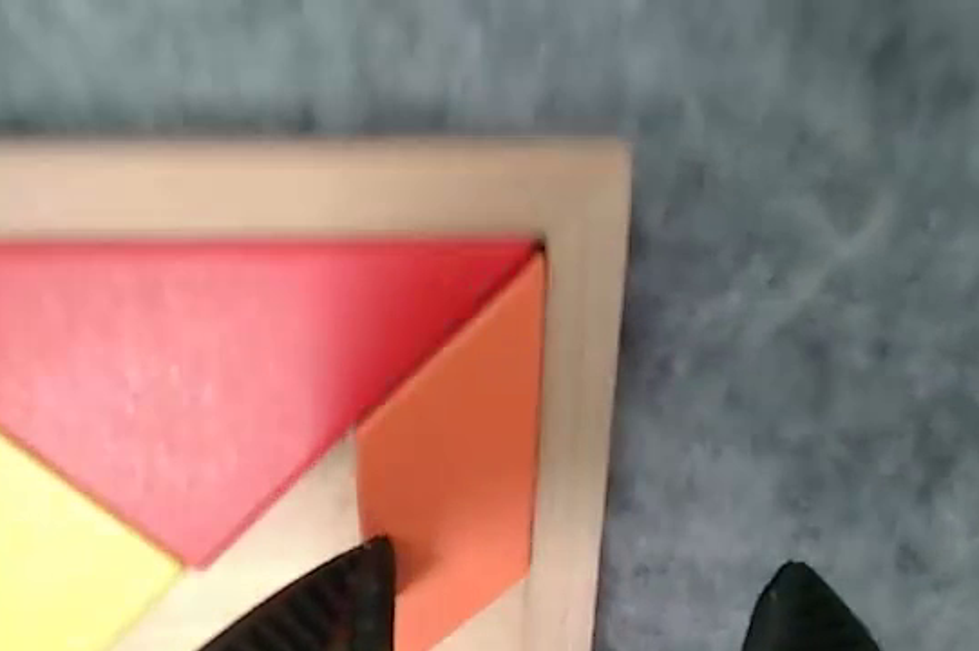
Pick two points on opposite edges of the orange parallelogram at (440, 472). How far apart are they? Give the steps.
Real size ≈ 2.6 cm
Opposite edges: (357, 469), (536, 477)
Size in pixels = sqrt((536 - 357)^2 + (477 - 469)^2) = 179 px
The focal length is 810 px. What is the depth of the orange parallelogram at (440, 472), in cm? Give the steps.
Depth = focal length * real size / size in pixels = 810 * 2.6 / 179 = 11.8 cm
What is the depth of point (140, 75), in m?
0.100
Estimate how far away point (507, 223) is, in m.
0.101
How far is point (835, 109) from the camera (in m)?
0.099
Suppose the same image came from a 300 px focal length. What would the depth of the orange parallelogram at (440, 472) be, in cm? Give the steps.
Depth = focal length * real size / size in pixels = 300 * 2.6 / 179 = 4.4 cm
